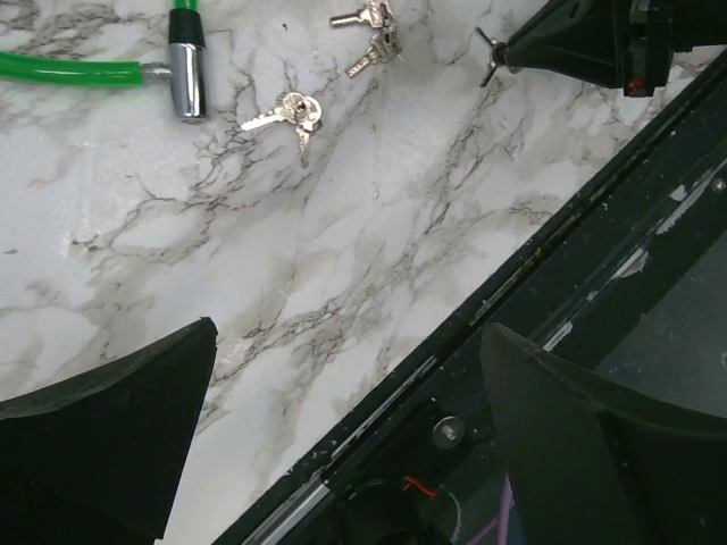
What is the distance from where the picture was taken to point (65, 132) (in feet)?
0.828

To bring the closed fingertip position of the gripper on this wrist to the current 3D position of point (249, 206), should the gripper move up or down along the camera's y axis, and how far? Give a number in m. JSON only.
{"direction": "up", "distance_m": 0.066}

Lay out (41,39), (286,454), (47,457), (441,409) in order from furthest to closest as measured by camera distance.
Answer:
(441,409), (286,454), (41,39), (47,457)

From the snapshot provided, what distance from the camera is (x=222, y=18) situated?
26.2 centimetres

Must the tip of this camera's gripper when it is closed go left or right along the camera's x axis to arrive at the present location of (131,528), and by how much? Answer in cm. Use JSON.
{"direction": "left", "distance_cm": 4.6}

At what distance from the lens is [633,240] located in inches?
15.56

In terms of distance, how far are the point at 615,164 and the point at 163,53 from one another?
1.148ft

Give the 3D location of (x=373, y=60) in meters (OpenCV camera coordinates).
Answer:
(0.004, -0.144, 0.292)

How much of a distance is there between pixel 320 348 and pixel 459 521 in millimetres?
225

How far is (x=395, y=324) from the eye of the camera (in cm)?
34.5

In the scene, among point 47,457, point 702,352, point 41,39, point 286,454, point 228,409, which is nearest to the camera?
point 47,457

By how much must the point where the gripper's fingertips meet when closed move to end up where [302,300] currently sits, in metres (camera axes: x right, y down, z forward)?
(-0.039, -0.003, 0.168)

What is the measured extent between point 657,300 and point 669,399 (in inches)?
4.65

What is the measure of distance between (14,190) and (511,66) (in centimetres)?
32.7

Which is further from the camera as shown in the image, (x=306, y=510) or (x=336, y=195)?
(x=306, y=510)

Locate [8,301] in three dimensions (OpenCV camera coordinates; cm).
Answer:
(-21.4, 1.4, 26.3)

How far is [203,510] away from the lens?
0.333 m

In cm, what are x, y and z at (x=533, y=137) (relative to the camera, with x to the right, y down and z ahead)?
(12.9, -10.8, 34.2)

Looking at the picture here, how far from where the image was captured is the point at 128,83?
0.245 meters

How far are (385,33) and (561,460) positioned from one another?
28.2cm

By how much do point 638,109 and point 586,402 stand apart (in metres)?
0.376

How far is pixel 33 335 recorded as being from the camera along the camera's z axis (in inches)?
10.70

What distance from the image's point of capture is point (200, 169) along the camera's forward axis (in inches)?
10.94

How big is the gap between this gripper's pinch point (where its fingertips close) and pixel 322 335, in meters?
0.183

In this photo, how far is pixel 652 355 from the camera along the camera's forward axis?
0.435m

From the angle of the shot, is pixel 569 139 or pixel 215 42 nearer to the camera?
pixel 215 42

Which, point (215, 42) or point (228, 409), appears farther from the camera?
point (228, 409)
